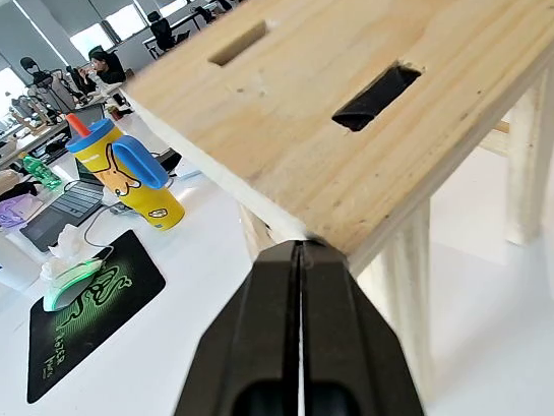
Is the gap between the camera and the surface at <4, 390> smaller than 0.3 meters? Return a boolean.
false
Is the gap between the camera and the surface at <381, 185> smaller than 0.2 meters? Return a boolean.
true
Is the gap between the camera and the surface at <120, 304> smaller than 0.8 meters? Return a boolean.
true
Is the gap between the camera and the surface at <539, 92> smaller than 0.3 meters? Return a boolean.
true
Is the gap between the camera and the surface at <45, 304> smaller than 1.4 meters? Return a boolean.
true
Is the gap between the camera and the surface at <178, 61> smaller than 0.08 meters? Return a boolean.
false
